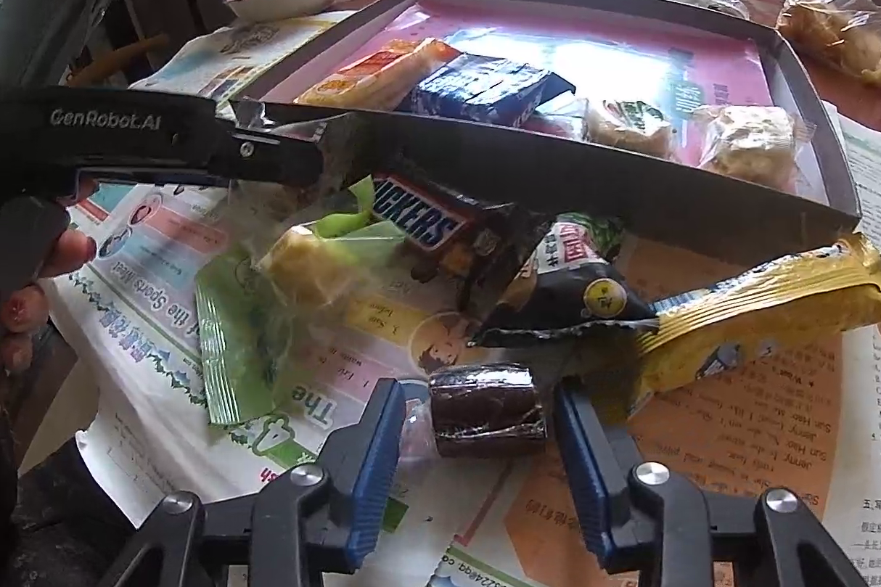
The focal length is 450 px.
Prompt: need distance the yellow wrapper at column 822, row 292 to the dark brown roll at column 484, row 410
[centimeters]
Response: Around 10.2 cm.

